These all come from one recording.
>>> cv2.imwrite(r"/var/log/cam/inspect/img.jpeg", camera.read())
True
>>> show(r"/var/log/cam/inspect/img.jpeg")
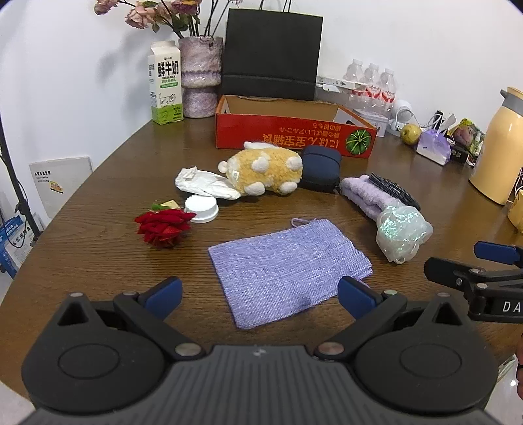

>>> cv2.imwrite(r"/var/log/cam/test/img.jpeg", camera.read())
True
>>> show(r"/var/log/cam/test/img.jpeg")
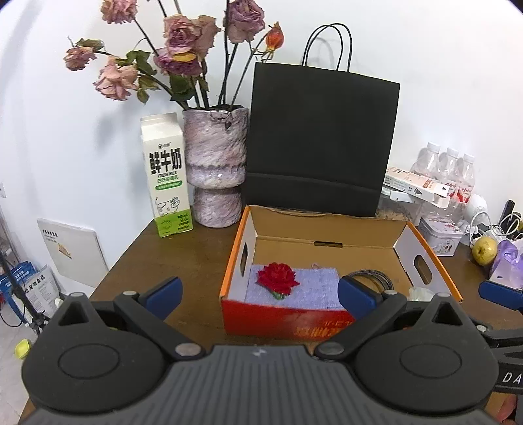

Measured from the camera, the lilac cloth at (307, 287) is 354 millimetres away.
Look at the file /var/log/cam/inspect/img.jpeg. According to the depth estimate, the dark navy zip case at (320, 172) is 343 millimetres from the camera.
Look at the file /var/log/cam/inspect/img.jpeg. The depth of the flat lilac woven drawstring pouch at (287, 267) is 226 millimetres.
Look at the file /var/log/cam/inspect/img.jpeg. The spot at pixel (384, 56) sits 608 millimetres from the camera.
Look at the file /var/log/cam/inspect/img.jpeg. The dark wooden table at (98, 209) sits 281 millimetres from the camera.
